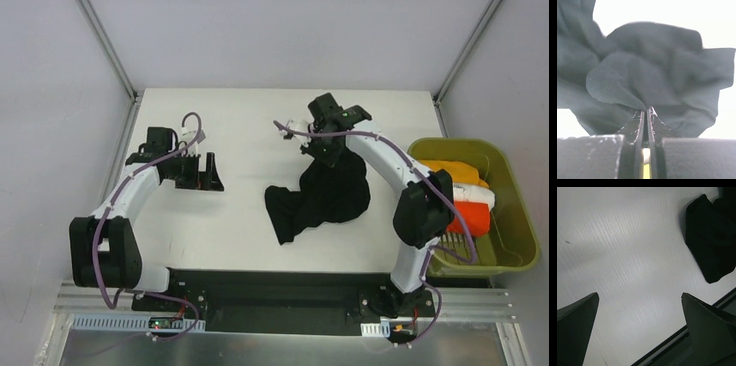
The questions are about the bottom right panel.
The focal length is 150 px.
With respect to the gripper, is the shirt at (718, 235) located on the left or on the right? Answer: right
Given the gripper's current pointing direction, how far ahead of the fingertips is the shirt at (718, 235)? Report lengths in metres. Leave out the unit. Answer: 0.164
